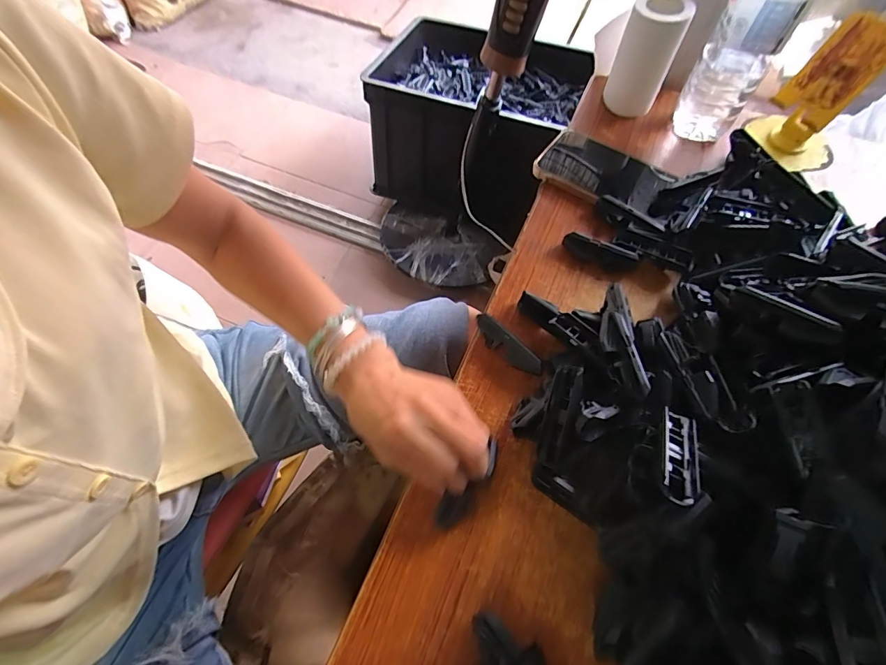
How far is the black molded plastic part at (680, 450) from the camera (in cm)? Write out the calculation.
Endpoints: (681, 414), (681, 506)
Actual span ≈ 5.8 cm
Span in pixels = 506 − 414 = 92 px
Focal length ≈ 430 px
Distance = focal length × actual span ÷ span in pixels = 430 × 5.8 ÷ 92 = 27.1 cm
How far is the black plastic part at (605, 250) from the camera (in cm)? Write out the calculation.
Endpoints: (562, 240), (637, 265)
Actual span ≈ 7.7 cm
Span in pixels = √((637 − 562)² + (265 − 240)²) = 79 px
Distance = focal length × actual span ÷ span in pixels = 430 × 7.7 ÷ 79 = 41.9 cm
